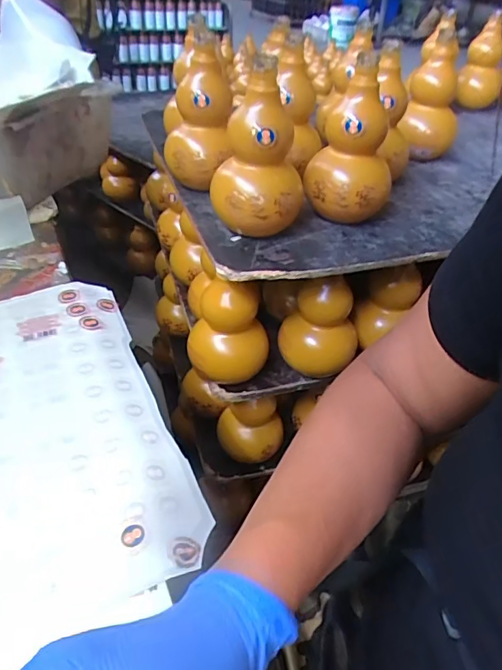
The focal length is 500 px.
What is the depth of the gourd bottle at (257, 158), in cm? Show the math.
Opposite edges: (255, 56), (282, 231)
True size ≈ 19.1 cm
Size in pixels = √((282 - 255)² + (231 - 56)²) = 177 px
Distance = focal length × true size / size in pixels = 500 × 19.1 / 177 = 54.0 cm
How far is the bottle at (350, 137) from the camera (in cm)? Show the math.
Opposite edges: (358, 55), (367, 220)
True size ≈ 18.9 cm
Size in pixels = √((367 - 358)² + (220 - 55)²) = 165 px
Distance = focal length × true size / size in pixels = 500 × 18.9 / 165 = 57.3 cm
